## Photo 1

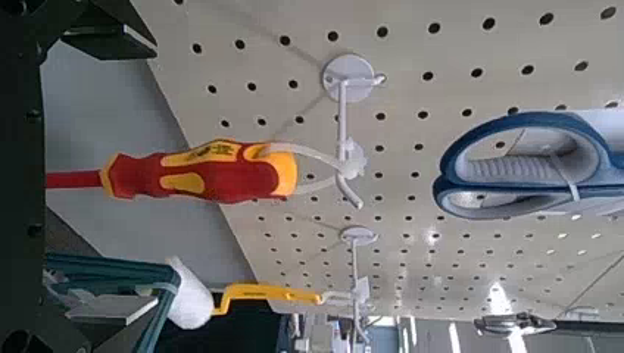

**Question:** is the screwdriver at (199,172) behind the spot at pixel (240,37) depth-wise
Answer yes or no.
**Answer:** no

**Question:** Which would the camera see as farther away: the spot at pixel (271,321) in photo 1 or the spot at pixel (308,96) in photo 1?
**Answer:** That's the spot at pixel (271,321) in photo 1.

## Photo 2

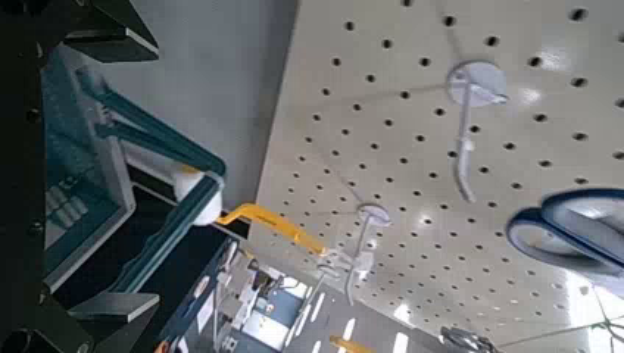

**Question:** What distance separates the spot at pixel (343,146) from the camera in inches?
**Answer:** It's roughly 11.7 inches from the lens.

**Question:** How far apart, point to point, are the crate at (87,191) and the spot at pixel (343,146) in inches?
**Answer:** Roughly 10.4 inches in a straight line.

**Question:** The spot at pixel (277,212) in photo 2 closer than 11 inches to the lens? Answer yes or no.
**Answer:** no

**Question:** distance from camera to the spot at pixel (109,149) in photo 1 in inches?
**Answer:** Looks like 12.4 inches.

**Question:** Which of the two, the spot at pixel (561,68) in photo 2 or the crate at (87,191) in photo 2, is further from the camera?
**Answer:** Probably the crate at (87,191) in photo 2.

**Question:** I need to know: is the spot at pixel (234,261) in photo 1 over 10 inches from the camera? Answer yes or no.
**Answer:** yes

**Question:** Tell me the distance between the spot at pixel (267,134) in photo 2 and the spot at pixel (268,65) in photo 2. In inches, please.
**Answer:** Roughly 3.4 inches.

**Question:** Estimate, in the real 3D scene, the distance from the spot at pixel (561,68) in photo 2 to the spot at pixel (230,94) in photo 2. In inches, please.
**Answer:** It's about 11.3 inches.

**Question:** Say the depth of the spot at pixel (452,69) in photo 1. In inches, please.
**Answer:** 7.7 inches or so.

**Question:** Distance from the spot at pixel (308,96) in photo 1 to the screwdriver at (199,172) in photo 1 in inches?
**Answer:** Somewhere around 4.0 inches.

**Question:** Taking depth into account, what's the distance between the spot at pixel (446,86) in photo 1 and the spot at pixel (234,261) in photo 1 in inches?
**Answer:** Approximately 14.3 inches.

